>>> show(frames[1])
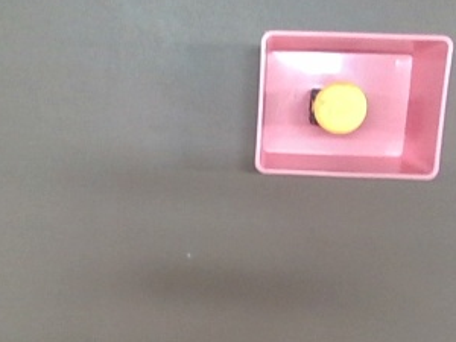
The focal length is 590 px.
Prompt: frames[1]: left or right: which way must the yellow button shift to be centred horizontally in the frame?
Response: left

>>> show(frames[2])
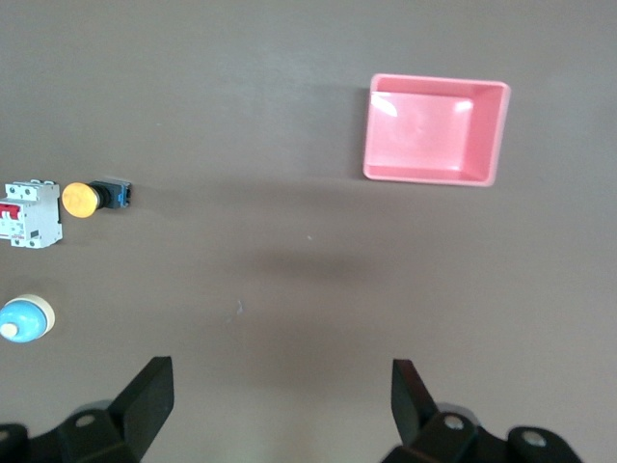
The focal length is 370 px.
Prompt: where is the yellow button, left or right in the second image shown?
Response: left

